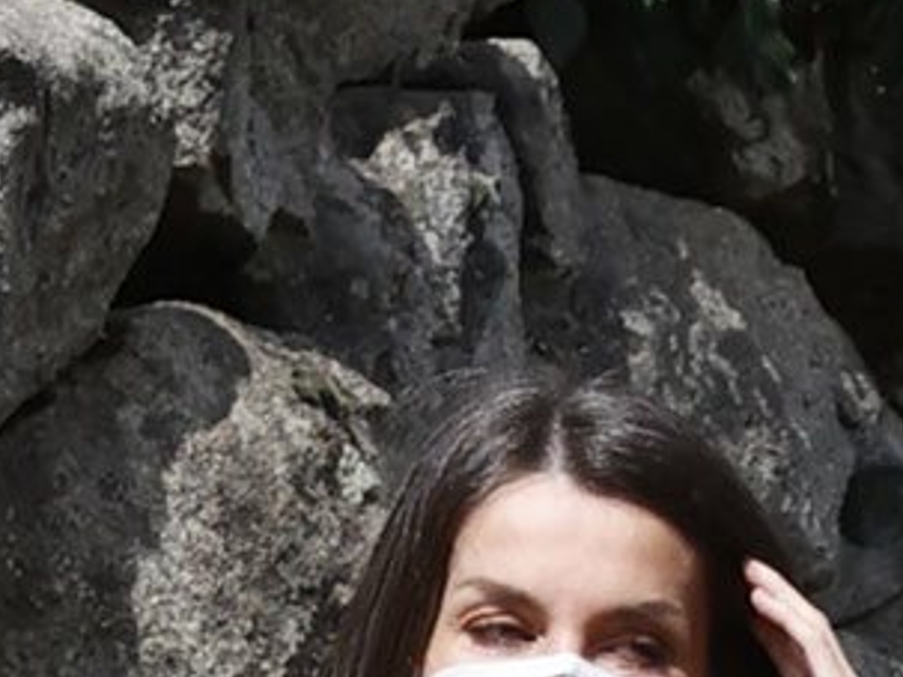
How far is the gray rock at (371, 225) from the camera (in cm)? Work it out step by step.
Edges: (388, 86), (388, 392)
Physical span ≈ 30.6 cm
Apparent span = 392 - 86 = 306 px
Focal length ≈ 4260 px
Distance from the camera = focal length * physical span / apparent span = 4260 * 30.6 / 306 = 426.0 cm
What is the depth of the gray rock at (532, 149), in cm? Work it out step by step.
Edges: (460, 43), (583, 257)
Physical span ≈ 26.4 cm
Apparent span = sqrt((583 - 460)^2 + (257 - 43)^2) = 247 px
Distance from the camera = focal length * physical span / apparent span = 4260 * 26.4 / 247 = 455.3 cm
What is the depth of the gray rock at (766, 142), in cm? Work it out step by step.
Edges: (692, 98), (825, 99)
Physical span ≈ 15.6 cm
Apparent span = sqrt((825 - 692)^2 + (99 - 98)^2) = 133 px
Distance from the camera = focal length * physical span / apparent span = 4260 * 15.6 / 133 = 499.7 cm
